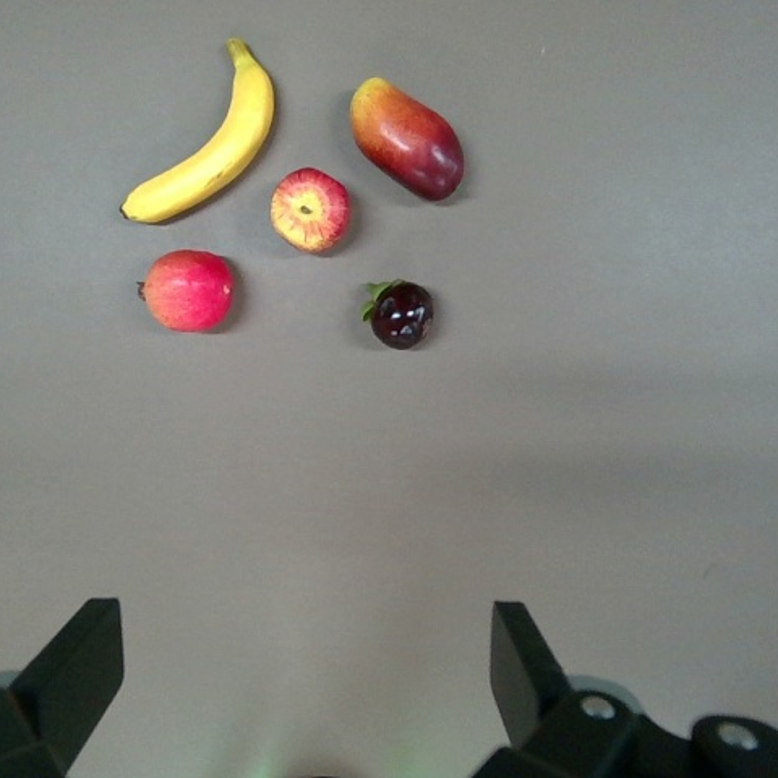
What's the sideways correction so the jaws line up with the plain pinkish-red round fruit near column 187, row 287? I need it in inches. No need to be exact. 5 in left
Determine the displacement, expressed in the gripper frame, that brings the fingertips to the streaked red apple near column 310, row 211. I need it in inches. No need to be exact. 1 in left / 7 in up / 16 in forward
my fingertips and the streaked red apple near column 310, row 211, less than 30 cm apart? no
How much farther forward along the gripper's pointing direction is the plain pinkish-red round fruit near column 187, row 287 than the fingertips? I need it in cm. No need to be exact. ~40 cm
